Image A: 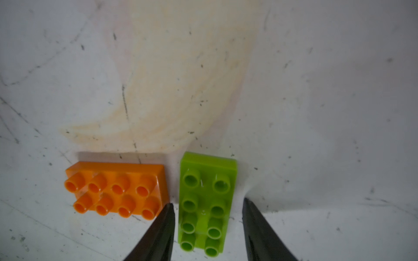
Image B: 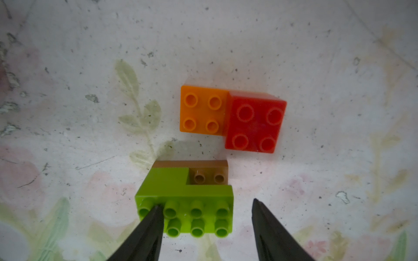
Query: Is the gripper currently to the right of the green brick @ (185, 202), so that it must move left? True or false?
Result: true
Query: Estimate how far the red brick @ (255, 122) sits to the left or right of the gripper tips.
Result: Approximately 2.7cm right.
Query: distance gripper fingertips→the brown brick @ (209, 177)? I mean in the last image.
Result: About 2.6cm.
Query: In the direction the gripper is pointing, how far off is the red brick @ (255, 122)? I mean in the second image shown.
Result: Looks like 1.4cm.
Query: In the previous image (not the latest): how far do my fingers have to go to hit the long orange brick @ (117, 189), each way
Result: 5.5cm left, 1.7cm up and 0.0cm forward in the gripper frame.
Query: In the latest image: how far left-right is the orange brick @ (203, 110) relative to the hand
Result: Roughly 0.4cm left.
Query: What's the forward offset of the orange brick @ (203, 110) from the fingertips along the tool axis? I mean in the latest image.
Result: Around 3.4cm forward.
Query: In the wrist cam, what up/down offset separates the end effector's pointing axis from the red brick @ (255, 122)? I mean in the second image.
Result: Just 5.3cm up.
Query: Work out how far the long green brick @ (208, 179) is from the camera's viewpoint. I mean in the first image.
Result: 8.0cm or so.
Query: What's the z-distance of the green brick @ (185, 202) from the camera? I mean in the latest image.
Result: Approximately 9.2cm.
